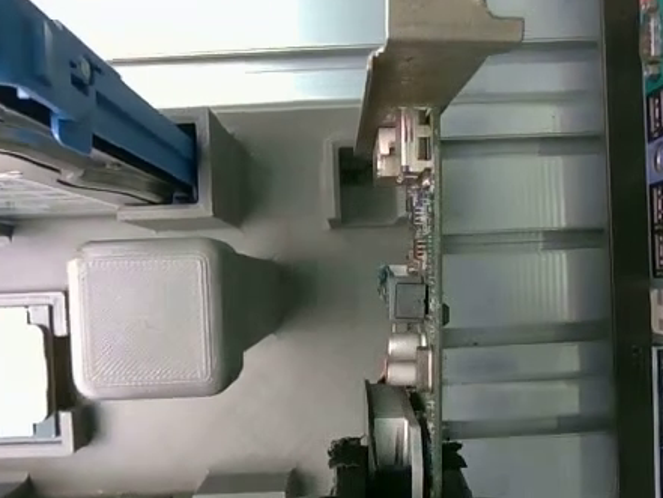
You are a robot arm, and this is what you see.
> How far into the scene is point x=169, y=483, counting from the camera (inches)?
Maybe 9.6 in.
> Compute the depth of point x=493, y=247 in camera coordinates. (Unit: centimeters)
I'd say 24.9 cm.
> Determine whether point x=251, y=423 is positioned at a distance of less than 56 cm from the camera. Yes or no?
yes
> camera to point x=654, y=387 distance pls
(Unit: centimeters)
22.7 cm.
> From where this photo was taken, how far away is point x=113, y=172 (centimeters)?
Estimated at 16.5 cm.
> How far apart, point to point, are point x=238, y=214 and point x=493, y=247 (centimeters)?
~10.7 cm
